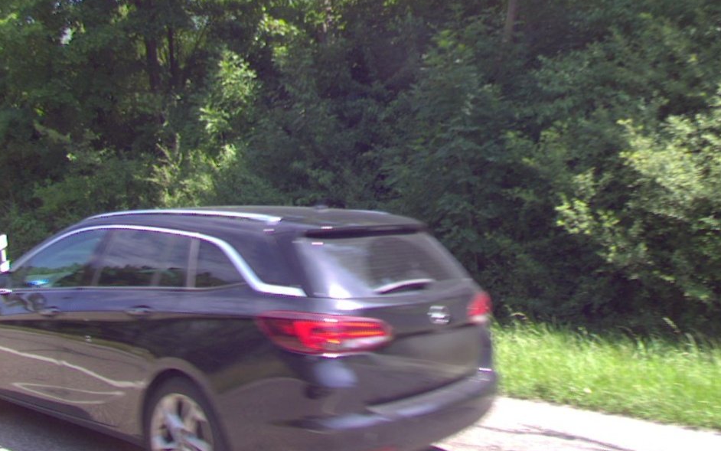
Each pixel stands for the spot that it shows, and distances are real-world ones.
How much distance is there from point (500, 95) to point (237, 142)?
7.89 metres

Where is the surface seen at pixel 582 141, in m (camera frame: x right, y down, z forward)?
(2.81, -1.04, 9.72)

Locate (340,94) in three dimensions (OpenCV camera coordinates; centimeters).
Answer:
(-37, -246, 1466)

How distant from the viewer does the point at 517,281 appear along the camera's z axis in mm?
2874

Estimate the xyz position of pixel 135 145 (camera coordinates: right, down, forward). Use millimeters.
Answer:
(-6595, -2301, 22206)

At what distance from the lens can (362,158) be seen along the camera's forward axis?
14453 millimetres

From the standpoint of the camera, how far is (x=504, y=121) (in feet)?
32.9

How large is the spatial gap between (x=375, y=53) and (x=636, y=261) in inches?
290

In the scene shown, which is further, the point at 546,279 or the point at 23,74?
the point at 23,74

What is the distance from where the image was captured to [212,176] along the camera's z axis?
1480 centimetres

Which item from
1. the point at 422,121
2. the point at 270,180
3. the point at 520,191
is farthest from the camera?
the point at 270,180

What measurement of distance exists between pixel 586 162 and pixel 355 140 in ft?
20.4

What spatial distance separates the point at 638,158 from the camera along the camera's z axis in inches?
321

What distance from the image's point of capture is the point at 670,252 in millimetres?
8610

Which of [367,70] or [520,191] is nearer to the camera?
[520,191]

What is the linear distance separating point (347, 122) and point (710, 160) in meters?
8.80

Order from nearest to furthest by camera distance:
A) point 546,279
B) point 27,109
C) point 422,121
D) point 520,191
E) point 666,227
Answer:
point 546,279 < point 666,227 < point 520,191 < point 422,121 < point 27,109

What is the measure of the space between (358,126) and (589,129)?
6340 mm

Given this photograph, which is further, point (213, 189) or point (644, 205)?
point (213, 189)

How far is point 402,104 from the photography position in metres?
15.8

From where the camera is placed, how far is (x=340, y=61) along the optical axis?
48.0ft

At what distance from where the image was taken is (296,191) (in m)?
14.6

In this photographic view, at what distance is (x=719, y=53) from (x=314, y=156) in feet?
25.1
